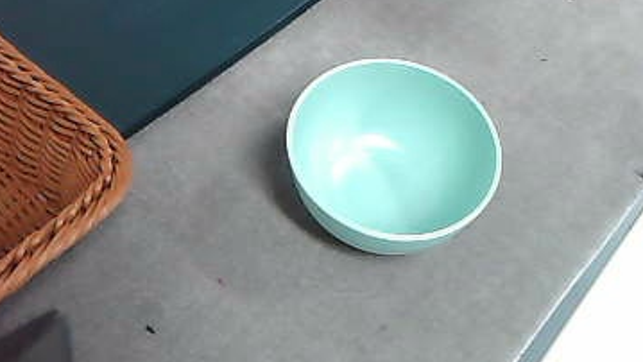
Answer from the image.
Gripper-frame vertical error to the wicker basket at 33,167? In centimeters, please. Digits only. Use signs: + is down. 9.9
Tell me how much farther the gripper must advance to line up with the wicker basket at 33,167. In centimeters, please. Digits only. 29.7
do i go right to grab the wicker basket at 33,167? Nope.
